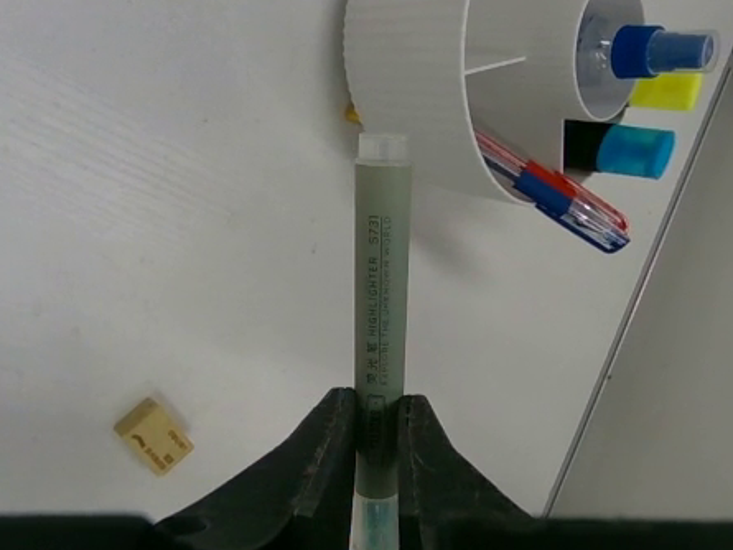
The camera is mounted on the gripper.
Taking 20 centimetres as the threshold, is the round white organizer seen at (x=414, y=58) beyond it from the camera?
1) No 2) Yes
2
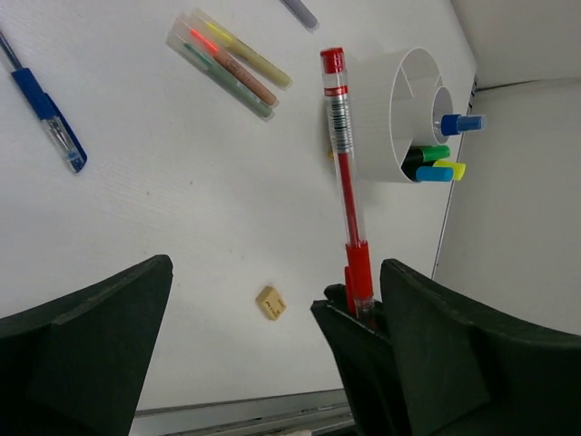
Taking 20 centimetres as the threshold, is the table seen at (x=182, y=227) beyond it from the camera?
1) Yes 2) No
1
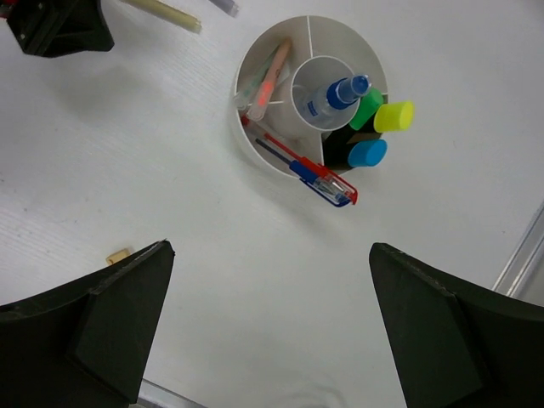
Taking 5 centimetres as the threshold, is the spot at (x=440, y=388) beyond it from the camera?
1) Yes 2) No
1
